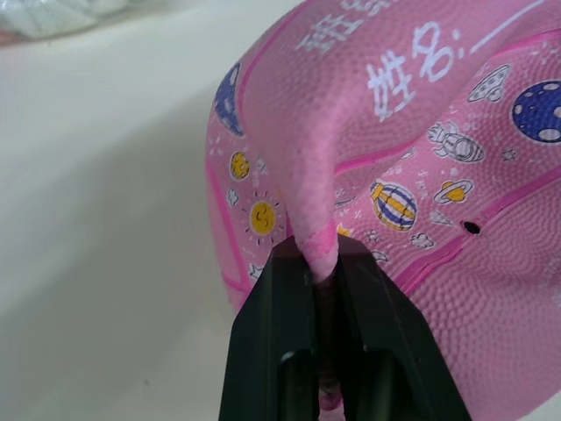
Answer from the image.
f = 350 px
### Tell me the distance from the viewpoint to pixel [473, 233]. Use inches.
5.7

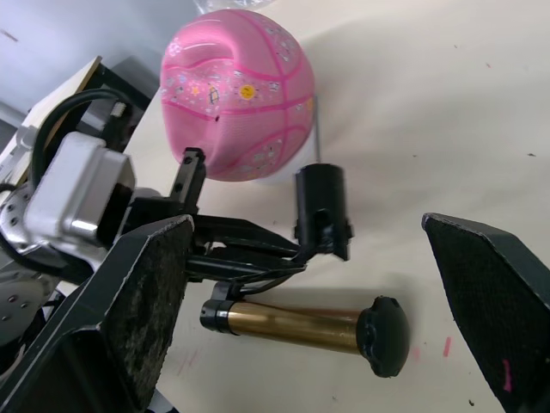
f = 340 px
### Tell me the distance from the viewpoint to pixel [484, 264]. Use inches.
2.9

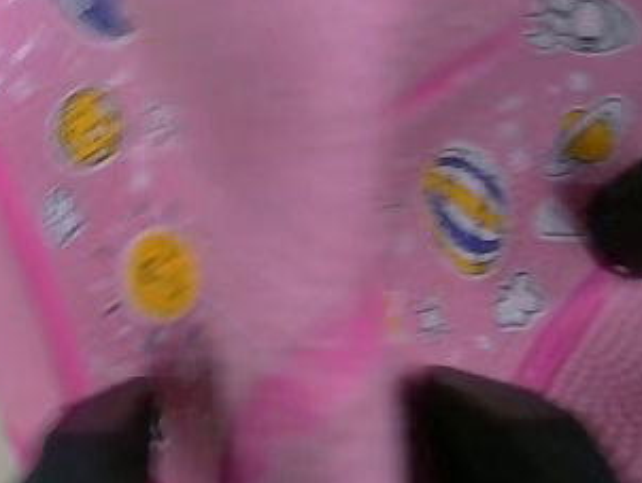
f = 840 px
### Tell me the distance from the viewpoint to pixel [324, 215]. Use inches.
2.5

